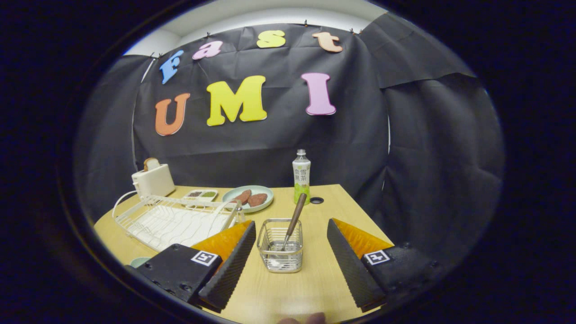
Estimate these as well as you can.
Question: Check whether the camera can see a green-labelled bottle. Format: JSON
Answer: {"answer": true}

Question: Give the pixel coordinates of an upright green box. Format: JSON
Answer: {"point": null}

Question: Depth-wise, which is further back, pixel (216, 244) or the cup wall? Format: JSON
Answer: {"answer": null}

